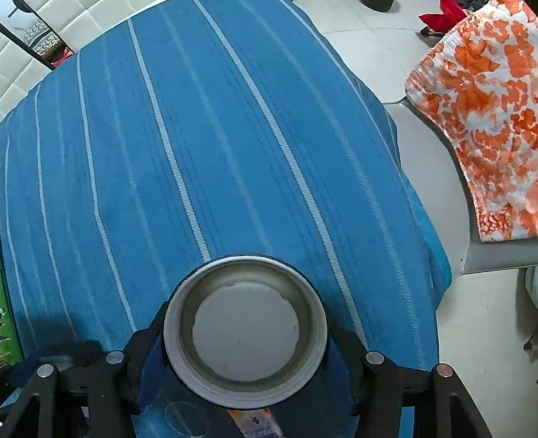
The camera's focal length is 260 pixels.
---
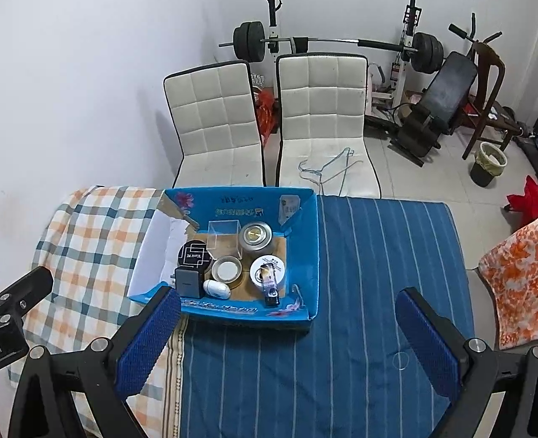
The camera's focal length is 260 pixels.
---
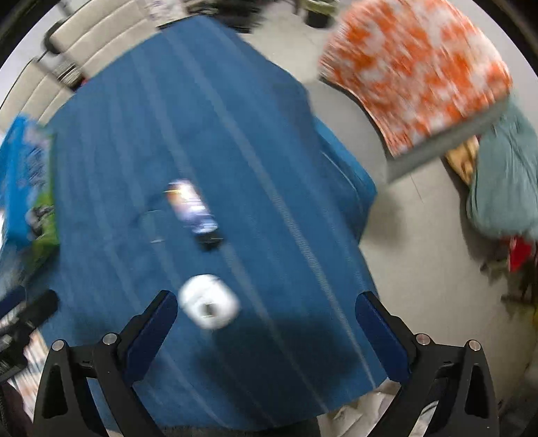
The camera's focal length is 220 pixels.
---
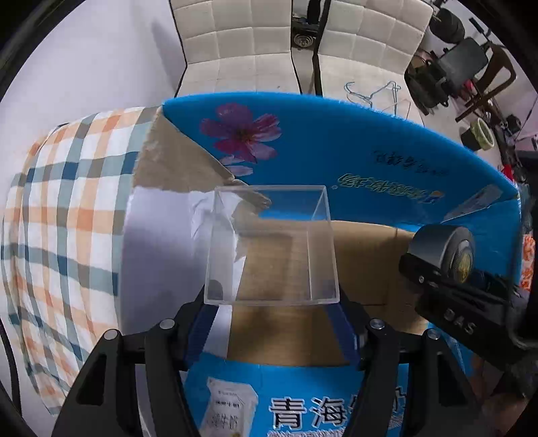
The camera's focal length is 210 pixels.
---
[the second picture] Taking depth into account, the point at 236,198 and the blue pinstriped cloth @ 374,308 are 35 centimeters apart.
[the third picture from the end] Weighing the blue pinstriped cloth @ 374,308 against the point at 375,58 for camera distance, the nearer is the blue pinstriped cloth @ 374,308.
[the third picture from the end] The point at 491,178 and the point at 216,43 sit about 224 centimeters from each other.
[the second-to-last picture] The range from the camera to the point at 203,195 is 23 centimeters.
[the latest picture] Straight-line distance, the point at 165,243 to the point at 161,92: 85 centimeters.
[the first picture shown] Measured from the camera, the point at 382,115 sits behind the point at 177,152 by 21 centimeters.
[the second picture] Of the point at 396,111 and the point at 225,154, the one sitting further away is the point at 396,111.
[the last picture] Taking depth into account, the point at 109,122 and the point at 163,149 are 22 centimeters apart.
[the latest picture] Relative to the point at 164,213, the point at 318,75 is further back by 41 centimeters.
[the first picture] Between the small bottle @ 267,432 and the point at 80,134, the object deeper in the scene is the point at 80,134.
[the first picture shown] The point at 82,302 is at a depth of 13 centimeters.
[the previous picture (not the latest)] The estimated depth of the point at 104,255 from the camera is 21 centimeters.
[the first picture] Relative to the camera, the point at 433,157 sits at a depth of 42 centimeters.
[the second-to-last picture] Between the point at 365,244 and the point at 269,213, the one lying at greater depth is the point at 365,244.
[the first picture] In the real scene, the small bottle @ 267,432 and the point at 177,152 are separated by 18 centimeters, point to point.
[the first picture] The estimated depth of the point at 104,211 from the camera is 14 centimeters.
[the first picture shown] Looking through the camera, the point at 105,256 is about 13 centimeters away.
